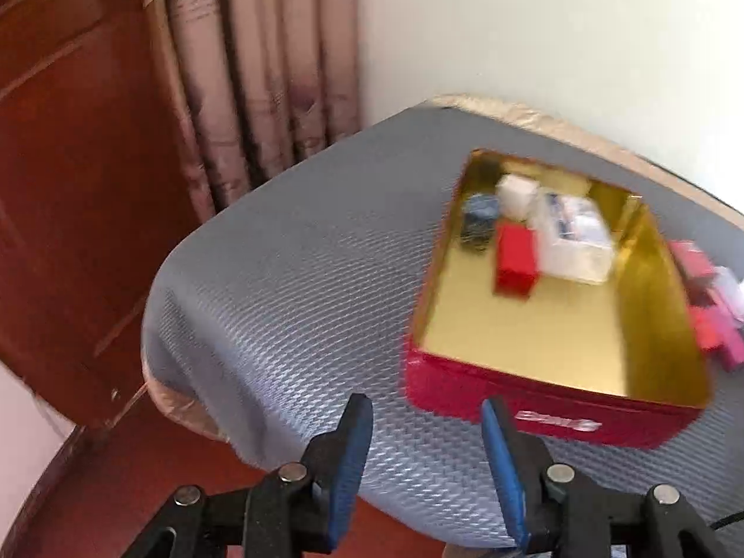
[INFO] distance camera to the red block at column 515, row 275: 25.8 centimeters.
[INFO] width across the red block at column 515, row 275: 3.1 centimeters.
